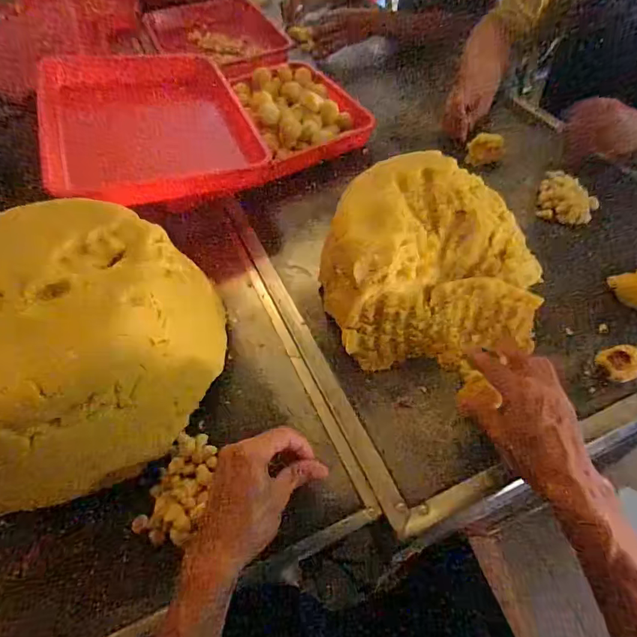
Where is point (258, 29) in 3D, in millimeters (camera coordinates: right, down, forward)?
(-142, -682, 1083)

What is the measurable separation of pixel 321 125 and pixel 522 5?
46.1cm

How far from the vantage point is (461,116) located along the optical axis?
0.76m

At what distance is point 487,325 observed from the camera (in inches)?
21.58

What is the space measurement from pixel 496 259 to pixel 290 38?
2.712 ft

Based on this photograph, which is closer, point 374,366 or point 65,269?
point 65,269

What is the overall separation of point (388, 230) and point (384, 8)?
89.7cm

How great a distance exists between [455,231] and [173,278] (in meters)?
0.34

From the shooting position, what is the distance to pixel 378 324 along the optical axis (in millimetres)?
541

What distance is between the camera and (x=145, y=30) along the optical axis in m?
1.09

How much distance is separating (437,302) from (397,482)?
0.21 meters

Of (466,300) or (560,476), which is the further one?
(466,300)

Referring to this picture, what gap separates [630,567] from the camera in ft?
1.15

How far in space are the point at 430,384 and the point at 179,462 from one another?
0.29 meters

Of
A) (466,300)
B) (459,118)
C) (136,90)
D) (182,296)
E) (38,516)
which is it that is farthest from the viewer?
(136,90)

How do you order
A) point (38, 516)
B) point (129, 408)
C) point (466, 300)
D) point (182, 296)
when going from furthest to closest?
point (466, 300) > point (182, 296) > point (129, 408) > point (38, 516)

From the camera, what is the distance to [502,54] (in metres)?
0.92

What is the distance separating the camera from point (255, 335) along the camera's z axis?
590 mm

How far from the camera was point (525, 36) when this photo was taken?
89.2 cm

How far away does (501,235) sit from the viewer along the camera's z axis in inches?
22.77

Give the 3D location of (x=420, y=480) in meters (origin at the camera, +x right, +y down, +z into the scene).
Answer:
(0.102, 0.162, 0.461)

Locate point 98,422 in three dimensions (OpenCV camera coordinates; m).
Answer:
(-0.205, 0.097, 0.429)

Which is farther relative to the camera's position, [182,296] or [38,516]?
[182,296]
